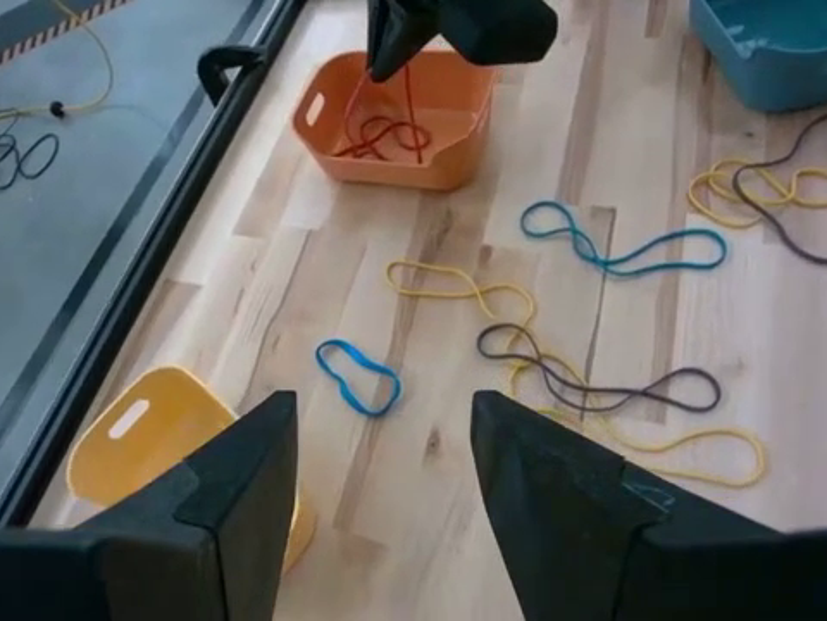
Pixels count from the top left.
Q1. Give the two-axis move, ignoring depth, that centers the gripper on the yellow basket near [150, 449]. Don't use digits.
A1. left fourteen centimetres and down seventeen centimetres

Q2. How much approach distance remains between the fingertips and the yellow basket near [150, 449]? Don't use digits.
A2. twenty-five centimetres

